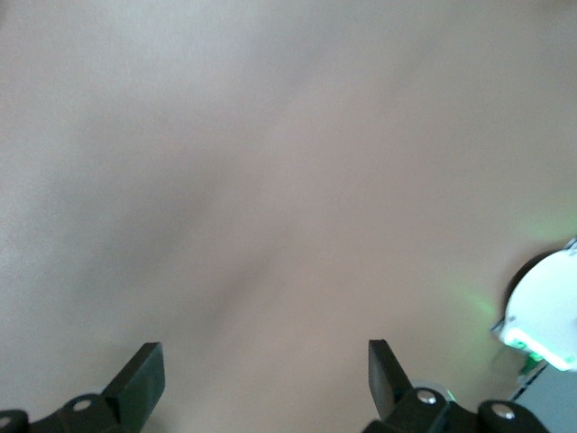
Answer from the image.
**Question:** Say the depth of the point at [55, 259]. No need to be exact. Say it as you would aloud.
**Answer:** twenty-nine centimetres

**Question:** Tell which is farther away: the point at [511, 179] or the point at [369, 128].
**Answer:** the point at [511, 179]

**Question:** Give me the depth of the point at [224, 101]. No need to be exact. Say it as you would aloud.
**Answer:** twenty-eight centimetres

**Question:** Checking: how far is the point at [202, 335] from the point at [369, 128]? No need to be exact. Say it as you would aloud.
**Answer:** twenty-seven centimetres

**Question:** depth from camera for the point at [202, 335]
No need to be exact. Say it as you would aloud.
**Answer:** thirty-six centimetres

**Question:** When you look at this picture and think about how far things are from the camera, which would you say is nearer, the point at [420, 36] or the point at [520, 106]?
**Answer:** the point at [420, 36]

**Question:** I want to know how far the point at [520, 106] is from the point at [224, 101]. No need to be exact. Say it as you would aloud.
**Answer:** thirty-two centimetres

